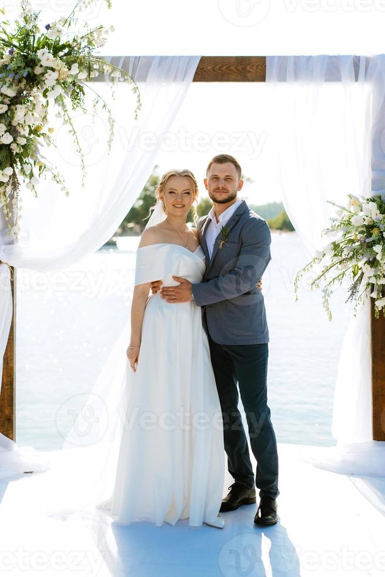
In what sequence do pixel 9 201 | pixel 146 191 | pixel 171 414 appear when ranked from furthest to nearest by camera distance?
1. pixel 146 191
2. pixel 9 201
3. pixel 171 414

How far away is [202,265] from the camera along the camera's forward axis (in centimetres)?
308

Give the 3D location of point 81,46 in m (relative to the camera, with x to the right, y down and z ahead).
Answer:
(-0.50, -1.09, 2.80)

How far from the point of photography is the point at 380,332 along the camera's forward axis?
3.63 m

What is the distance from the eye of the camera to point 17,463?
3.53 metres

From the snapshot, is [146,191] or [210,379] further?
[146,191]

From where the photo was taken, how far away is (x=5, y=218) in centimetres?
354

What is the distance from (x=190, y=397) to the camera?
9.71ft

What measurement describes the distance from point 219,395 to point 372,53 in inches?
83.3

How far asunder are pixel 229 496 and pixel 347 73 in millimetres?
2391

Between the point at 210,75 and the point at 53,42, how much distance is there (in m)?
1.11

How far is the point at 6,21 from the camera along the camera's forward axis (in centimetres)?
276

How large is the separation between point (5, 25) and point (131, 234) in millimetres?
29106

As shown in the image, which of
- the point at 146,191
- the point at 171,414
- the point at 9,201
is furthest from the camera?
the point at 146,191

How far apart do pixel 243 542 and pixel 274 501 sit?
32 cm

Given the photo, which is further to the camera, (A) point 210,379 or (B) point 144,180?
(B) point 144,180

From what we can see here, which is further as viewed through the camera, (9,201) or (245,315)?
(9,201)

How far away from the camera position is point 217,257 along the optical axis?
9.86 ft

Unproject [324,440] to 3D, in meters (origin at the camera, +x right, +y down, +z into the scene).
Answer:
(1.15, 1.33, 5.45)

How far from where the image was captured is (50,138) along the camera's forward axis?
281cm

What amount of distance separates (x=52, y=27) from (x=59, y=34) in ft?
0.12

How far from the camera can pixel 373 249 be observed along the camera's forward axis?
298 cm

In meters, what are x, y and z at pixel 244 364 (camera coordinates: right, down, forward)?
(0.25, 0.36, 2.96)
